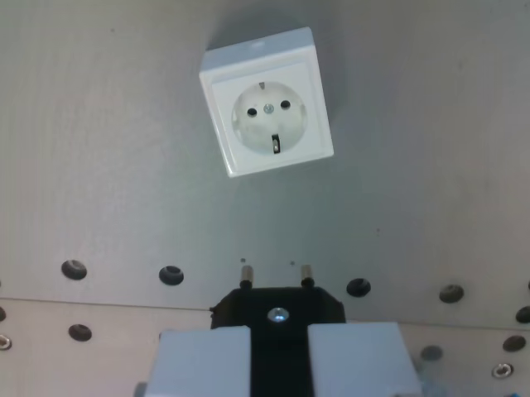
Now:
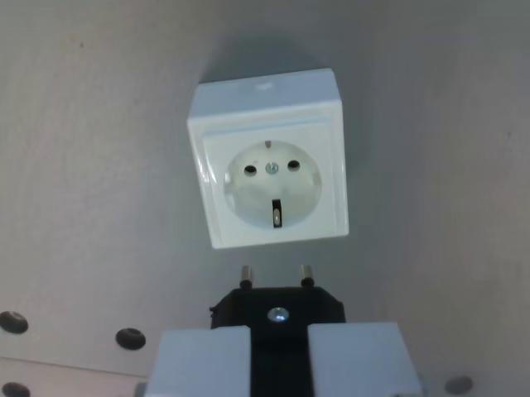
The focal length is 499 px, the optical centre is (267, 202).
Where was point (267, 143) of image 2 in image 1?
[261, 84]
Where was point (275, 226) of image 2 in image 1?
[275, 152]
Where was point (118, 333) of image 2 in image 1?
[160, 272]
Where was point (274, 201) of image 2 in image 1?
[273, 135]
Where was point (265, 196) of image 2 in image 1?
[265, 132]
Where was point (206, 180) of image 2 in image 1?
[218, 120]
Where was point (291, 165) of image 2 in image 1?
[283, 105]
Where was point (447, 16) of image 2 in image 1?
out of view
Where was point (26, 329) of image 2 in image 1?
[85, 275]
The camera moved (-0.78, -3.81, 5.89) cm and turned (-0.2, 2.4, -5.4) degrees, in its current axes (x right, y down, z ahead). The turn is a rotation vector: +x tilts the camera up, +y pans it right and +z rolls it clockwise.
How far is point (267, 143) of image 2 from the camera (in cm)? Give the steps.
Match in image 1: (261, 84)
Lens distortion: small
Corrected for the turn = (261, 84) rotated by (0.2, -2.4, 5.4) degrees = (251, 81)
Disparity in y = 81 - 143 = -62 px
Pixels from centre = 81 - 202 = -121 px
Depth = (focal length * move down - pixels from centre * move ahead) / disparity = (499 * (-3.81) - (-121) * 5.89) / (-62) = (-1901.19 - (-712.69)) / (-62) = -1188.5 / (-62) = 19.2 cm
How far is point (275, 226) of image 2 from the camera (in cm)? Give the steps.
Match in image 1: (275, 152)
Lens distortion: small
Corrected for the turn = (275, 152) rotated by (0.2, -2.4, 5.4) degrees = (259, 150)
Disparity in y = 150 - 226 = -76 px
Pixels from centre = 150 - 202 = -52 px
Depth = (focal length * move down - pixels from centre * move ahead) / disparity = (499 * (-3.81) - (-52) * 5.89) / (-76) = (-1901.19 - (-306.28)) / (-76) = -1594.91 / (-76) = 21.0 cm
